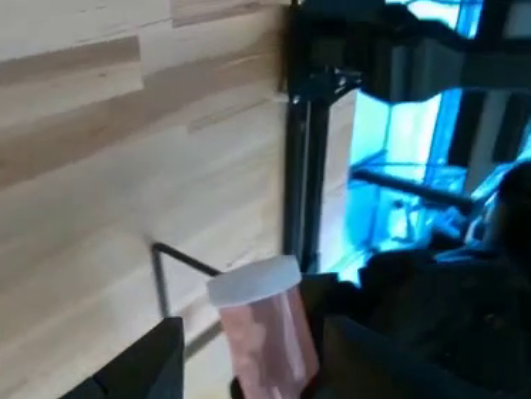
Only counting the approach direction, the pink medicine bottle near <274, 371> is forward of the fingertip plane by 2 cm.
